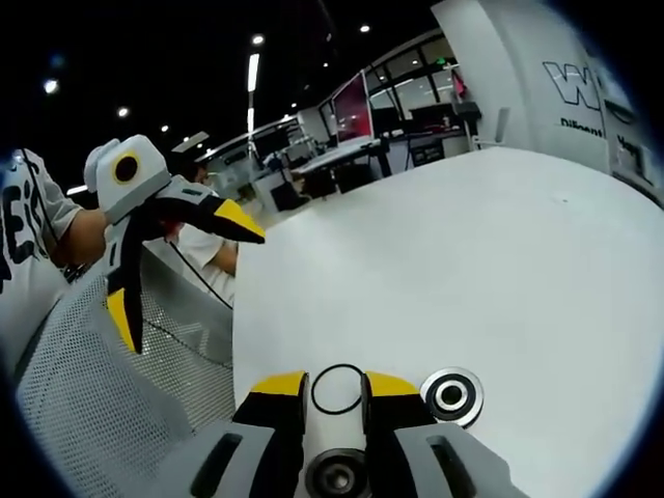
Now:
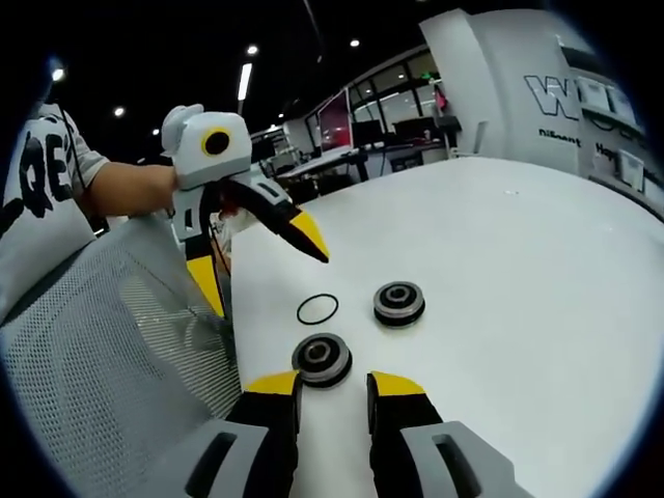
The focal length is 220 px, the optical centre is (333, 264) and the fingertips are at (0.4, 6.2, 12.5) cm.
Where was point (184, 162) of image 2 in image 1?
[104, 199]
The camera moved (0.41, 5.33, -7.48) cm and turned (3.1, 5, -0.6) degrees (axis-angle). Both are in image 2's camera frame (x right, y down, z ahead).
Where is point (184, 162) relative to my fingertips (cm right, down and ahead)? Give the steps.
Match in image 1: (104, 199)
Lens distortion: too large to triangulate
Depth by eye ≈ 13.7 cm
Right of the camera ≈ -12.5 cm
Down from the camera ≈ -8.5 cm
From the fingertips = (right, down, depth) − fingertips = (-12.5, -8.5, 13.7) − (0.4, 6.2, 12.5) = (-12.9, -14.7, 1.2) cm
Would the fingertips close on that exact spot? no
